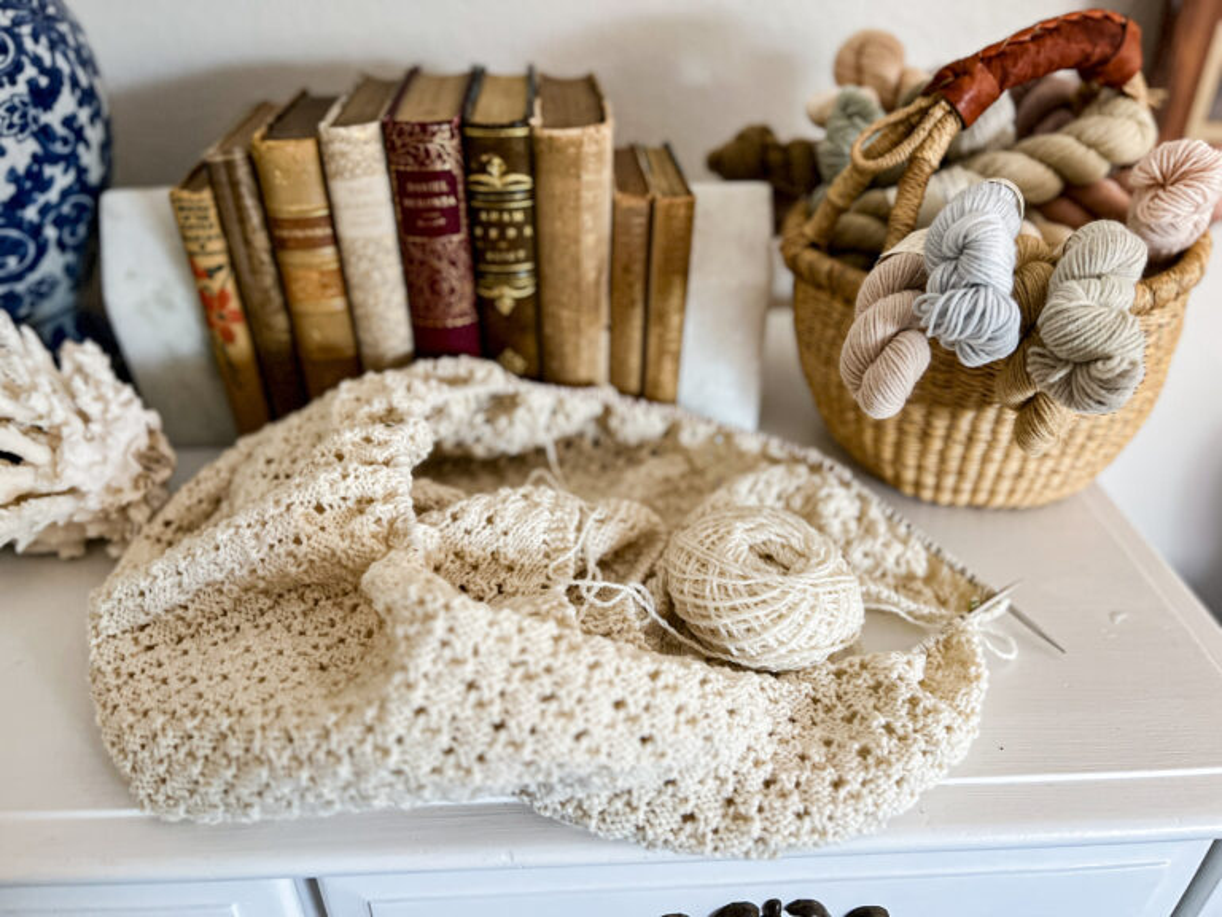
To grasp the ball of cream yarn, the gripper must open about 4 inches.
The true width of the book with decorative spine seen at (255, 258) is 1 inch.
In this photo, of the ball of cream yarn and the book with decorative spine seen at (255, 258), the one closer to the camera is the ball of cream yarn.
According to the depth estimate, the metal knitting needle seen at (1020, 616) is 24 inches from the camera.
